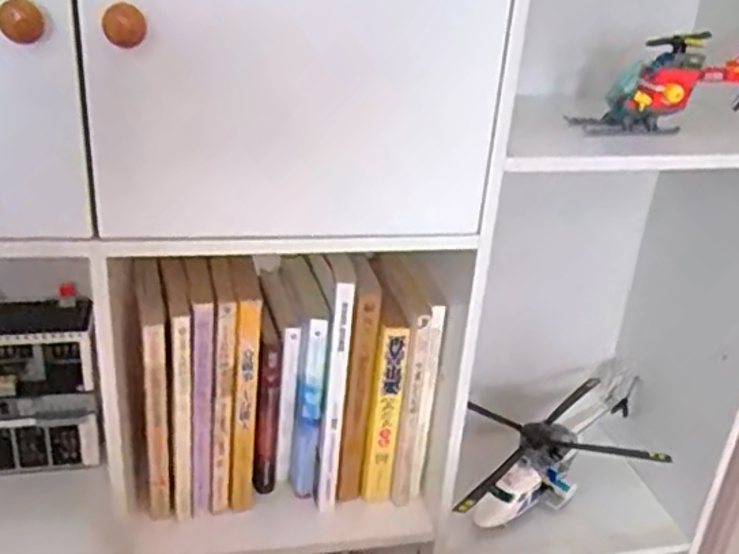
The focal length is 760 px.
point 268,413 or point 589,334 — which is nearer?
point 268,413

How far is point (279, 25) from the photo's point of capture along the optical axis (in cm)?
58.4

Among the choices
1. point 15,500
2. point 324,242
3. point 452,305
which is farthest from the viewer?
point 15,500

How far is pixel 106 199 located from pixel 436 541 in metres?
0.45

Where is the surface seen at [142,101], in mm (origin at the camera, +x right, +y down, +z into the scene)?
(-160, -124, 540)

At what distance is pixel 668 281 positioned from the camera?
2.953 feet

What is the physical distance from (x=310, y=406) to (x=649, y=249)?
45.1 centimetres

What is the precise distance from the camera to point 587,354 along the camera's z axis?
3.157 feet

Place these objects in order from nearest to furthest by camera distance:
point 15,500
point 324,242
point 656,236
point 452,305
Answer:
point 324,242 → point 452,305 → point 15,500 → point 656,236

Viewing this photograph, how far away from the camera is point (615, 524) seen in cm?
84.8

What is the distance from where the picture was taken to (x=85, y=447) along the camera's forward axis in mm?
786

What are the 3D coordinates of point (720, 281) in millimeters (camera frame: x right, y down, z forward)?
(401, 5, 869)

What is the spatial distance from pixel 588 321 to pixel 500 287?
0.14m

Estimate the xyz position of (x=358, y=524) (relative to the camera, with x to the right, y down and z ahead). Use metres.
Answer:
(-0.011, 0.249, 0.758)

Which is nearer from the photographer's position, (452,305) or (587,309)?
(452,305)

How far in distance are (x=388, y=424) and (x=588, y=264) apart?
0.33m

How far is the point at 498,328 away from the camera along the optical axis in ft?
2.99

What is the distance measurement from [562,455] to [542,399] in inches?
6.15

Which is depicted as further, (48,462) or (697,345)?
(697,345)

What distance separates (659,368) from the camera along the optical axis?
3.040ft

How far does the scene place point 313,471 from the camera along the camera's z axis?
0.76 metres

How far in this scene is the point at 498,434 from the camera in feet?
3.11

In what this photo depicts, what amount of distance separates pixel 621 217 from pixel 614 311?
131 millimetres
